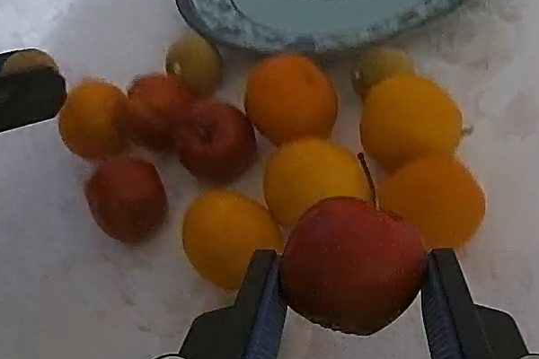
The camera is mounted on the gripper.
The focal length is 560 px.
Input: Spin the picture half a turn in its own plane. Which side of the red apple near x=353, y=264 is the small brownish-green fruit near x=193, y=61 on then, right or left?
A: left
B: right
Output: B
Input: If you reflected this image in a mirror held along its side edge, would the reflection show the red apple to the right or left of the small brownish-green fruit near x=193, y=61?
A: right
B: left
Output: B
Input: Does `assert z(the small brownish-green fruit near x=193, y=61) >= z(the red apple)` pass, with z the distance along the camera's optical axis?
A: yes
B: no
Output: A
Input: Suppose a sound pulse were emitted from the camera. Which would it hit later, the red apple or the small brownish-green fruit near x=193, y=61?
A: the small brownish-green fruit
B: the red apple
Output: A
